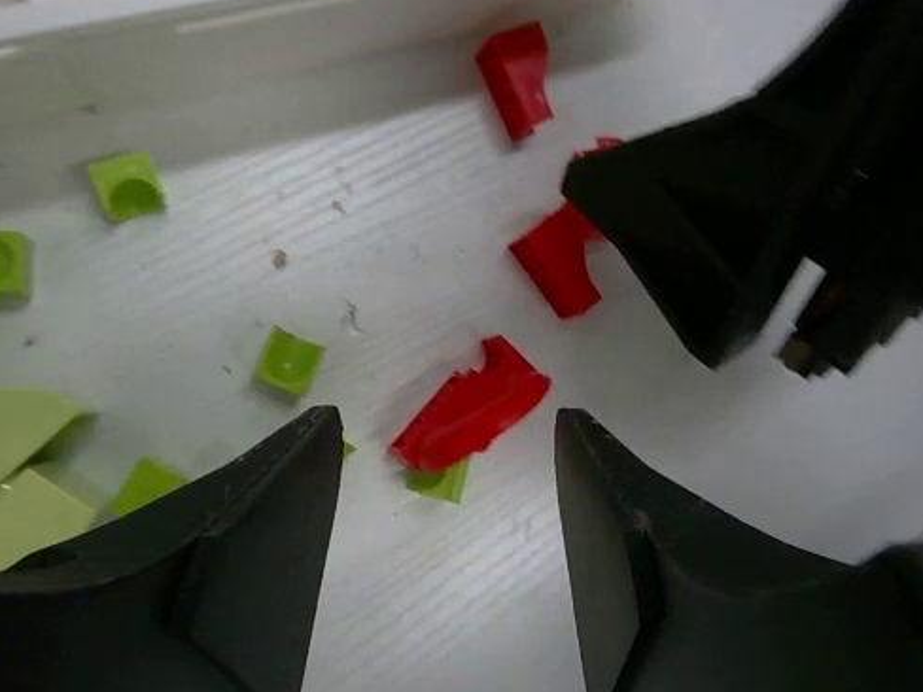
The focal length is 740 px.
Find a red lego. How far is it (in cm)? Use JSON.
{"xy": [471, 409], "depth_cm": 21.2}
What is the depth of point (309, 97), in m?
0.230
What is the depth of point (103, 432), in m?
0.203
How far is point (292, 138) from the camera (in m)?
0.227
